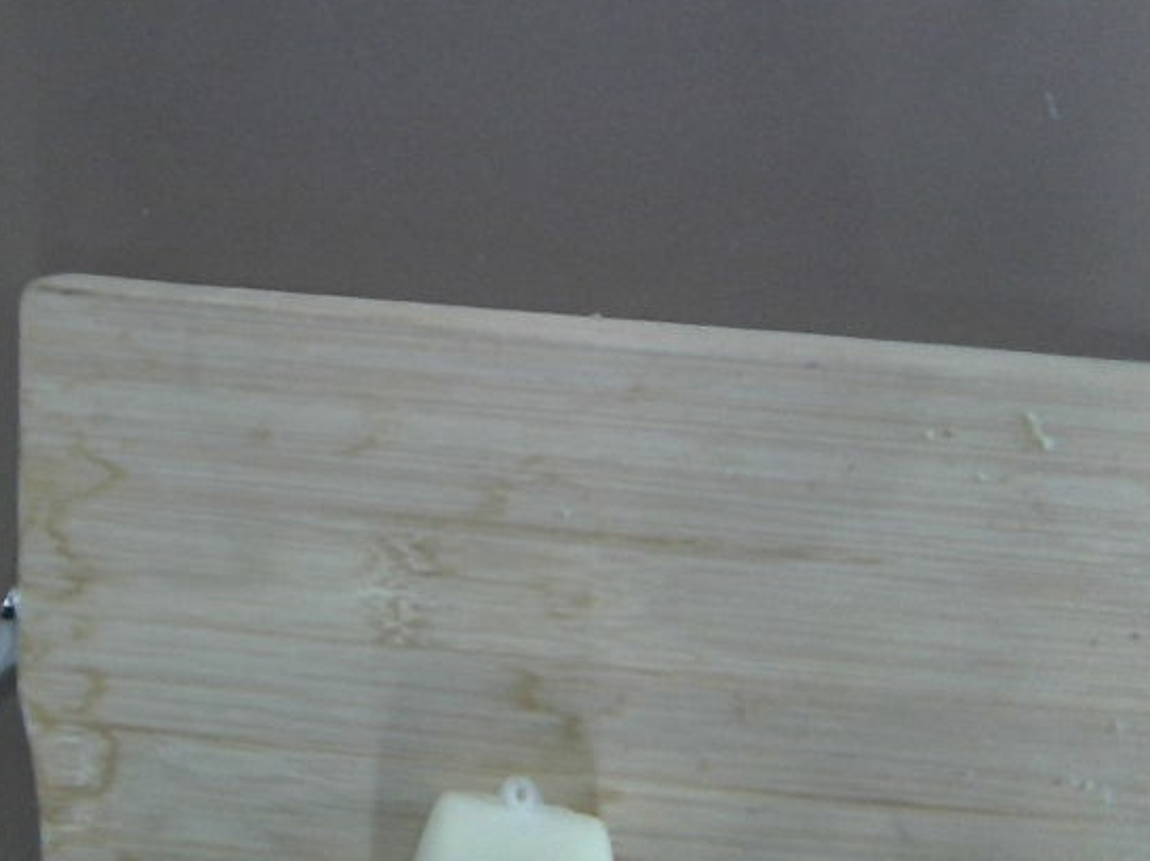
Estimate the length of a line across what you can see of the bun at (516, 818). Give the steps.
Physical size ≈ 3.2 cm
Opposite edges: (428, 818), (599, 818)
Size in the image = 599 − 428 = 171 px
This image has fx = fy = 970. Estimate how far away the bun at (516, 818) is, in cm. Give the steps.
Distance = focal length × physical size ÷ size in the image = 970 × 3.2 ÷ 171 = 18.2 cm
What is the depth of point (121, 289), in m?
0.176
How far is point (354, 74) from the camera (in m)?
0.186
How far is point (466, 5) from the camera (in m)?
0.184
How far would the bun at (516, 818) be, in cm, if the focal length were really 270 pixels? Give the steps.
Distance = focal length × physical size ÷ size in the image = 270 × 3.2 ÷ 171 = 5.1 cm
